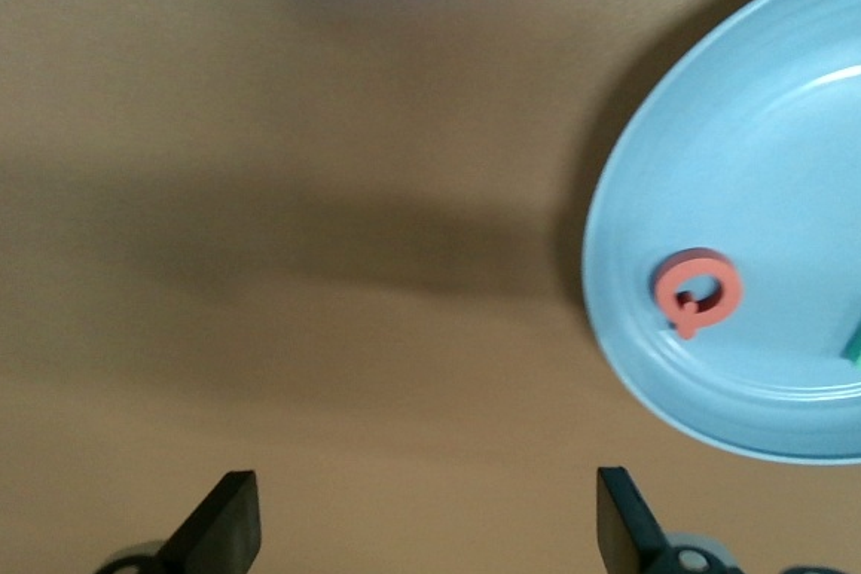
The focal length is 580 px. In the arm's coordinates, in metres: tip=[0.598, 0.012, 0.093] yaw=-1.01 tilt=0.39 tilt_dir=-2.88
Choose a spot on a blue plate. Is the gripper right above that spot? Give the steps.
Blue plate: pixel (782, 152)
Where the gripper would land: (465, 301)
Error right in the picture ≈ 0.113 m
Error up in the picture ≈ 0.069 m
Picture right, in the arm's axes = (cos(yaw), sin(yaw)) = (cos(-1.01), sin(-1.01)) = (0.532, -0.847)
Picture up, in the arm's axes = (-sin(yaw), cos(yaw)) = (0.847, 0.532)
Move = error right * picture right + error up * picture up = 0.113 * (0.532, -0.847) + 0.069 * (0.847, 0.532) = (0.119, -0.059) m
Target = tip + move = (0.598, 0.012) + (0.119, -0.059) = (0.717, -0.047) m
Length of the move = sqrt(0.119^2 + (-0.059)^2) = 0.133 m
Lined up (within 0.02 m)? 0.133 >= 0.02, so no
